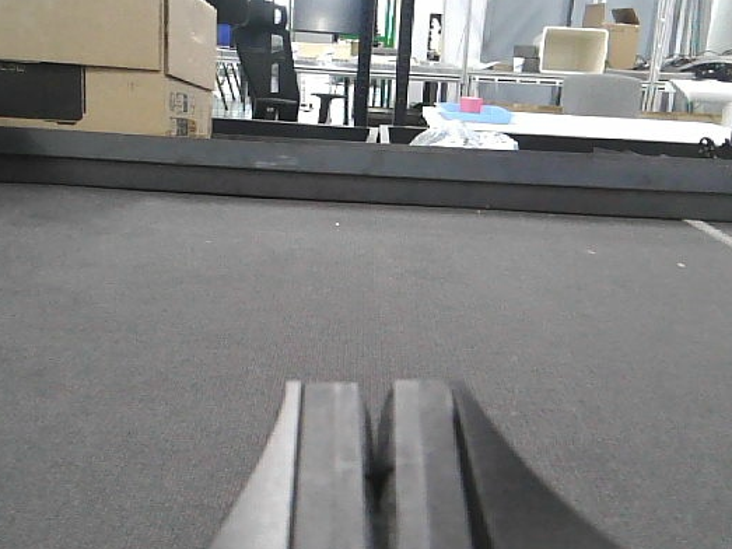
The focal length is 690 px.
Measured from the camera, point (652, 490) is 0.39 meters away.
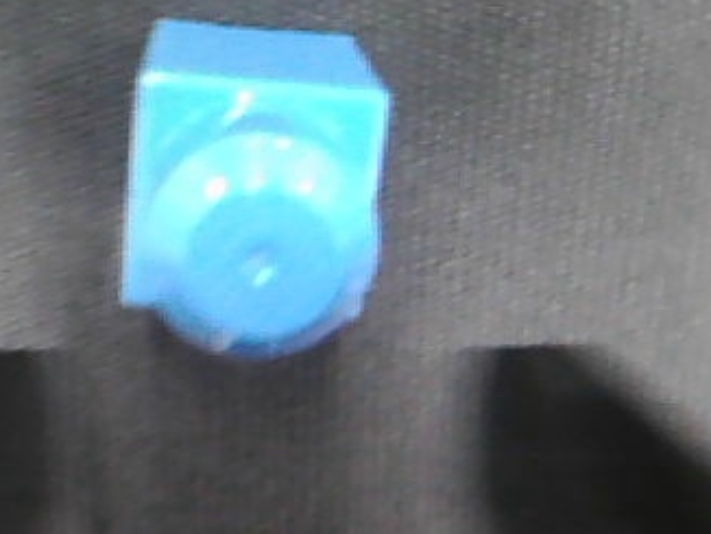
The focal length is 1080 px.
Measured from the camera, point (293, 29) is 0.17 meters away.
